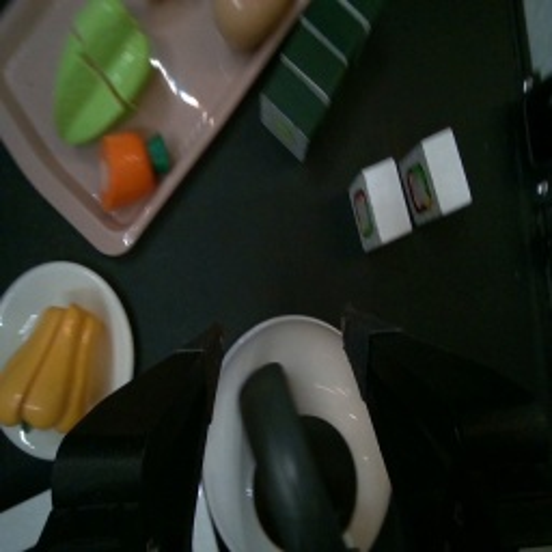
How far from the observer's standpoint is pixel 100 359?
0.22 m

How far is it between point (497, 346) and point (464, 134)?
0.12m

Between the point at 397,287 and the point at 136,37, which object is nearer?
the point at 136,37

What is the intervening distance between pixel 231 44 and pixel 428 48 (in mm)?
149

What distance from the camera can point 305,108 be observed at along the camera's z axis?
209 millimetres

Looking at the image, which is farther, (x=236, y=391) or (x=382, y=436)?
(x=236, y=391)

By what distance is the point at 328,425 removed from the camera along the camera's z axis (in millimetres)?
229

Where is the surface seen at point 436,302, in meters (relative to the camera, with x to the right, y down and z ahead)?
(0.120, 0.013, 0.241)

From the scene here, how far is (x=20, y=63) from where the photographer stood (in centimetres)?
23.7

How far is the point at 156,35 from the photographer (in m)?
0.24

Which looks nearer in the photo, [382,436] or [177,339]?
[382,436]

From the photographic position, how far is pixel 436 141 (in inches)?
8.23

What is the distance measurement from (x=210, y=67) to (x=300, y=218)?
0.11 meters

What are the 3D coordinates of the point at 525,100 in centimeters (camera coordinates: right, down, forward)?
(18.7, -9.8, 24.4)

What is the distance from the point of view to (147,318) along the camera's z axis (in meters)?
0.23

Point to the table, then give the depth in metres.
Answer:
(462, 302), 0.242 metres

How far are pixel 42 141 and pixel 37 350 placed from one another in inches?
4.39

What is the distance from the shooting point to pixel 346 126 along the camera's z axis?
24.6 cm
